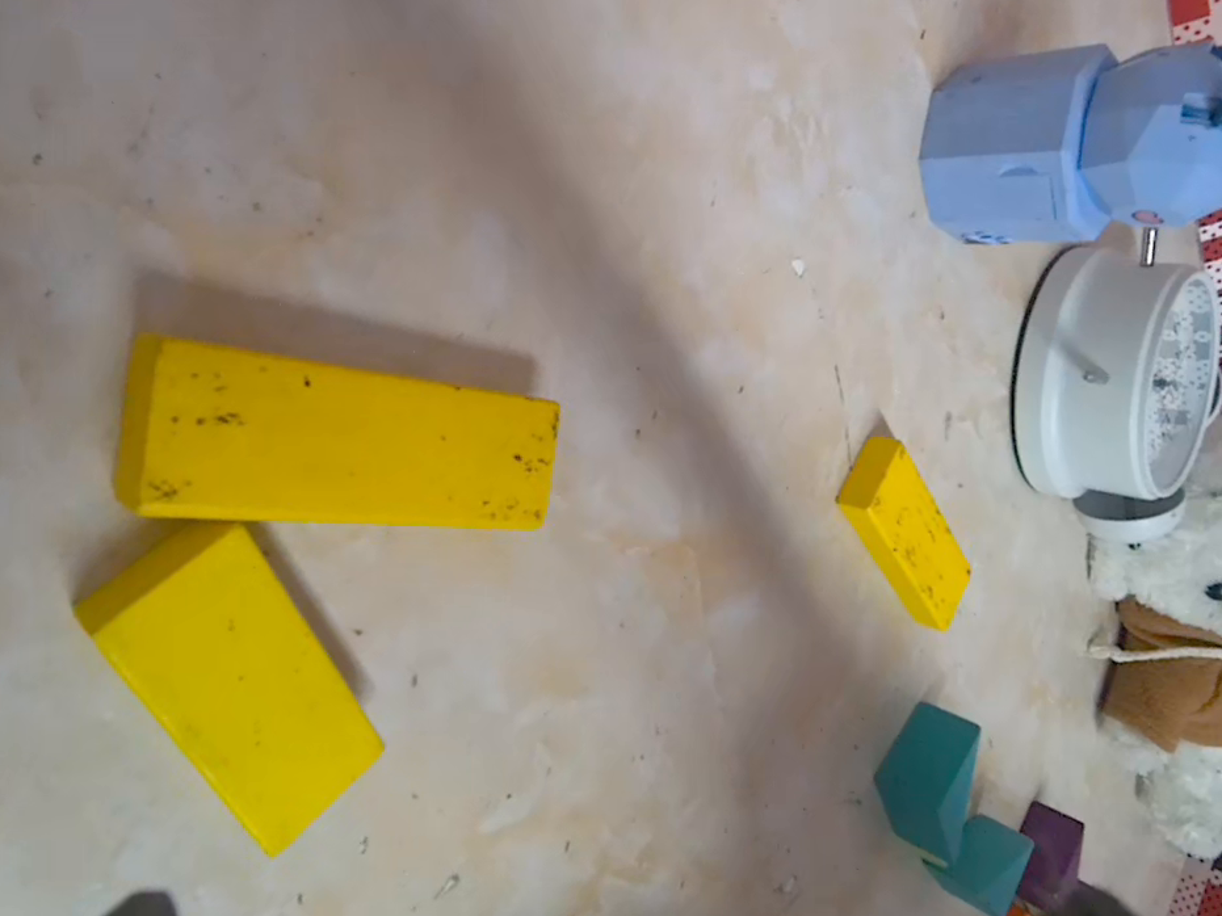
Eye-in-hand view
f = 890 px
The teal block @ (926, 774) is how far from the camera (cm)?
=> Looks like 37.1 cm.
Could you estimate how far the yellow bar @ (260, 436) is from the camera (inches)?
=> 6.5 in or so.
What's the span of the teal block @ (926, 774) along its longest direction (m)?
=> Around 0.056 m long.
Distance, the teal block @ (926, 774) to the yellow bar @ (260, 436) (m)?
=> roughly 0.314 m
